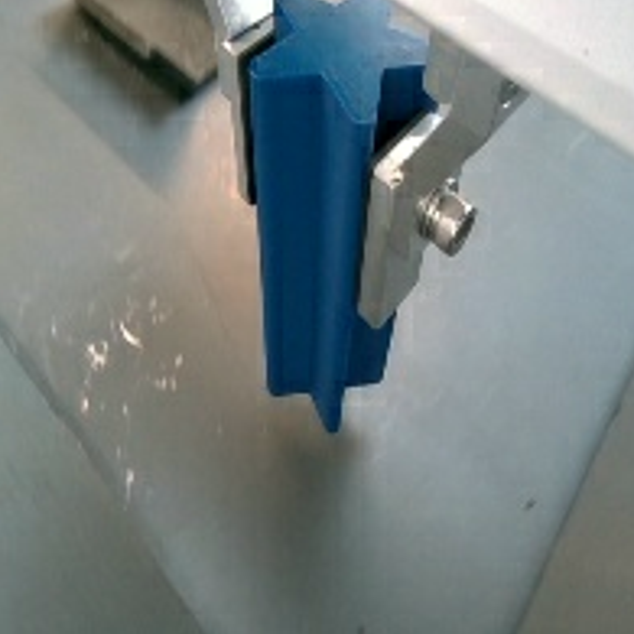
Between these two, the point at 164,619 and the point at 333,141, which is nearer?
the point at 333,141

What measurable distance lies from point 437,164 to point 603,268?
7.37 inches

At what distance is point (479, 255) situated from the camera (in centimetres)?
25.4

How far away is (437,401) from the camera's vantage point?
218mm

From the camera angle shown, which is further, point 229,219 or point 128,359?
point 229,219

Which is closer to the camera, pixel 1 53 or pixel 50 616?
pixel 50 616

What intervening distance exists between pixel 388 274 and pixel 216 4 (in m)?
0.067

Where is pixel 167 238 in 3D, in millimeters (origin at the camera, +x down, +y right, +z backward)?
(-29, -75, -251)

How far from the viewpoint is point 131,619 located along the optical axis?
0.501 ft

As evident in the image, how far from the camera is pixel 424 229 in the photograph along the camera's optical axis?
0.113 meters

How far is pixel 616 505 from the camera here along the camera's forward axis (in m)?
0.180

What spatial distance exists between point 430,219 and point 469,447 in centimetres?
12.0

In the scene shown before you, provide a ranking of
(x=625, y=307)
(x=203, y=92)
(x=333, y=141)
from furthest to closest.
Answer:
1. (x=203, y=92)
2. (x=625, y=307)
3. (x=333, y=141)

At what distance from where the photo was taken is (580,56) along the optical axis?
6.3 cm

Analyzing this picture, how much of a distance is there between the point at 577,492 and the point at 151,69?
284mm

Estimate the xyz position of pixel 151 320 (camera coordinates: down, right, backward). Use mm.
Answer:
(1, -76, -230)

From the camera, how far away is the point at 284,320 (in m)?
0.152

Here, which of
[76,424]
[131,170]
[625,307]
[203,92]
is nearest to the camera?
[76,424]

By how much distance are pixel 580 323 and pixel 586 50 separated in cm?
19.9

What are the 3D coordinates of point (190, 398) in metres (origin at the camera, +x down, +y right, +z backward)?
(0.026, -0.054, -0.214)

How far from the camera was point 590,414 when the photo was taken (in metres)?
0.218

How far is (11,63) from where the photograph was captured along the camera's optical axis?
1.011ft

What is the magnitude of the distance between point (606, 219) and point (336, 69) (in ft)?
0.691
